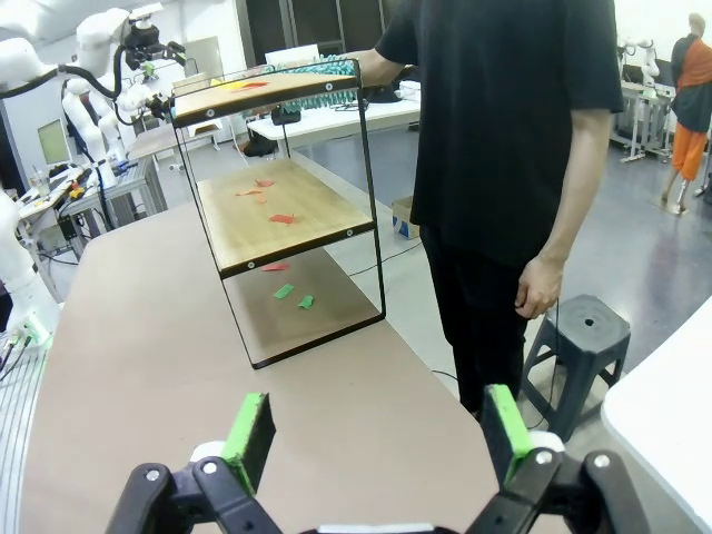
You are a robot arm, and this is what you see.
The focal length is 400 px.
Compared with the surface at (225, 512), the surface at (594, 121) is farther from the lens by 39.1 centimeters.
Between the surface at (228, 184) and the surface at (98, 458), the more distant from the lens is the surface at (228, 184).
When the surface at (634, 207) and the surface at (308, 462) are compared by camera distance, the farther is the surface at (634, 207).
Straight-line distance, the surface at (98, 458) to the surface at (594, 121): 82.2 centimeters.
Going straight from the surface at (308, 462) to the surface at (634, 207) covers 324.8 centimeters.
The straight-line distance between the surface at (228, 184) and the surface at (226, 320) is 26.2 centimeters.
